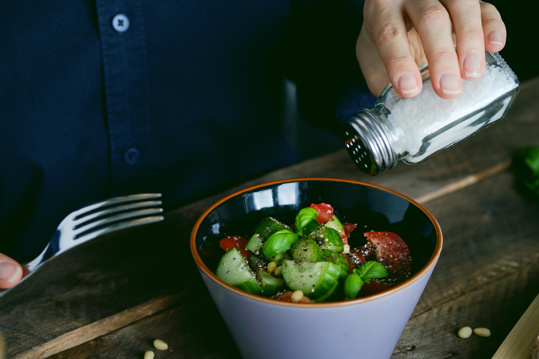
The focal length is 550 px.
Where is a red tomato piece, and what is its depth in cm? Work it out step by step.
Location: (391, 254)
Endpoints: (374, 231), (407, 277)
Size in the image = √((407 - 374)² + (277 - 231)²) = 57 px
Physical size ≈ 3.3 cm
Distance = focal length · physical size / size in the image = 550 · 3.3 / 57 = 31.8 cm
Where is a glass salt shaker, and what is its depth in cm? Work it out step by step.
Location: (428, 119)
Endpoints: (348, 151), (518, 82)
Size in the image = √((518 - 348)² + (151 - 82)²) = 183 px
Physical size ≈ 10.7 cm
Distance = focal length · physical size / size in the image = 550 · 10.7 / 183 = 32.2 cm
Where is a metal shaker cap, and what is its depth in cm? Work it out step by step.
Location: (368, 143)
Endpoints: (355, 114), (380, 172)
Size in the image = √((380 - 355)² + (172 - 114)²) = 63 px
Physical size ≈ 3.6 cm
Distance = focal length · physical size / size in the image = 550 · 3.6 / 63 = 31.4 cm
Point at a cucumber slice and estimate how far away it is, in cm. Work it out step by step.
Location: (310, 276)
Endpoints: (282, 273), (337, 280)
Size in the image = √((337 - 282)² + (280 - 273)²) = 55 px
Physical size ≈ 2.7 cm
Distance = focal length · physical size / size in the image = 550 · 2.7 / 55 = 27.0 cm
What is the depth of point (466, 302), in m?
0.354
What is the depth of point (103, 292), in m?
0.361
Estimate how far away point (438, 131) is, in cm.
31.8
